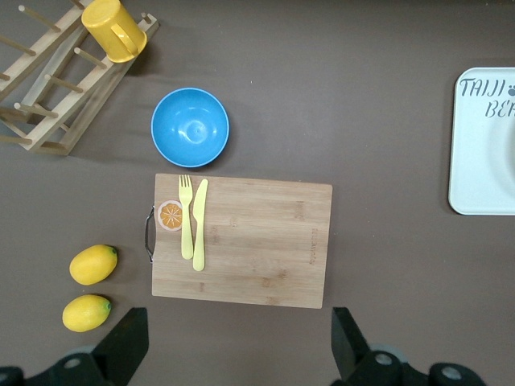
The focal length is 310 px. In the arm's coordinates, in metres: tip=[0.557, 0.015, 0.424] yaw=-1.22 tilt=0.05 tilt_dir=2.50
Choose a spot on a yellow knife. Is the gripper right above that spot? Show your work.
Yellow knife: at (199, 205)
Going straight down, the gripper lands at: (264, 203)
Gap right in the image ≈ -0.121 m
Gap up in the image ≈ -0.001 m
Image right, in the arm's axes = (cos(yaw), sin(yaw)) = (cos(-1.22), sin(-1.22)) = (0.344, -0.939)
Image up, in the arm's axes = (-sin(yaw), cos(yaw)) = (0.939, 0.344)
Move = gap right × image right + gap up × image up = -0.121 × (0.344, -0.939) + (-0.001) × (0.939, 0.344) = (-0.043, 0.113) m
Goal = tip + move = (0.557, 0.015) + (-0.043, 0.113) = (0.514, 0.128) m
Distance to move = √((-0.043)² + 0.113²) = 0.121 m
Lined up (within 0.02 m)? 0.121 ≥ 0.02, so no
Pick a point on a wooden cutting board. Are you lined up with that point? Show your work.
Wooden cutting board: at (267, 228)
Going straight down, the gripper lands at: (264, 203)
Gap right in the image ≈ 0.004 m
Gap up in the image ≈ -0.046 m
Image right, in the arm's axes = (cos(yaw), sin(yaw)) = (cos(-1.22), sin(-1.22)) = (0.344, -0.939)
Image up, in the arm's axes = (-sin(yaw), cos(yaw)) = (0.939, 0.344)
Move = gap right × image right + gap up × image up = 0.004 × (0.344, -0.939) + (-0.046) × (0.939, 0.344) = (-0.042, -0.020) m
Goal = tip + move = (0.557, 0.015) + (-0.042, -0.020) = (0.515, -0.005) m
Distance to move = √((-0.042)² + (-0.020)²) = 0.047 m
Lined up (within 0.02 m)? 0.047 ≥ 0.02, so no
